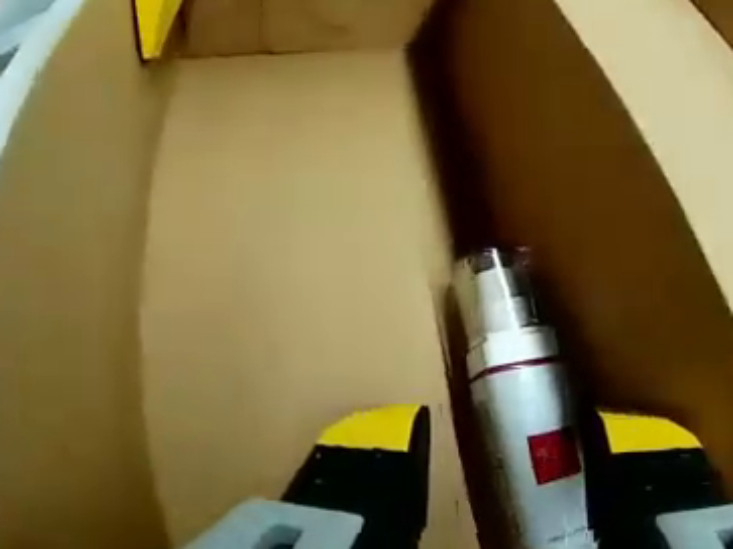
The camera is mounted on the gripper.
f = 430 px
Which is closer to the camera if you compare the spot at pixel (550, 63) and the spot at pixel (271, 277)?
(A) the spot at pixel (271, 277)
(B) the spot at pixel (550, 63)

(B) the spot at pixel (550, 63)

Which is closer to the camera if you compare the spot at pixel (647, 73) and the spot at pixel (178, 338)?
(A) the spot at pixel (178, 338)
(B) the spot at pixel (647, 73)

(B) the spot at pixel (647, 73)

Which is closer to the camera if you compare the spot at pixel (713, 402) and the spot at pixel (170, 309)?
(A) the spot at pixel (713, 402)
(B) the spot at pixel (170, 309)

(A) the spot at pixel (713, 402)

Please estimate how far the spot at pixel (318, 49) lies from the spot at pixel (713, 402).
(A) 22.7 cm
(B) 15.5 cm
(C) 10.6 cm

(A) 22.7 cm

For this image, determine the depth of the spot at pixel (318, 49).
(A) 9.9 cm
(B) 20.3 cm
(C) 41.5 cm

(B) 20.3 cm

